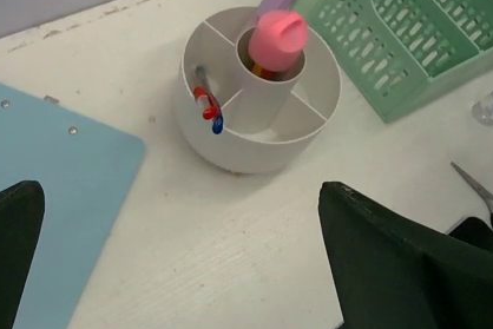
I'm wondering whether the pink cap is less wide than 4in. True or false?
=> true
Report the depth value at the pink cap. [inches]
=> I'd say 13.8in.
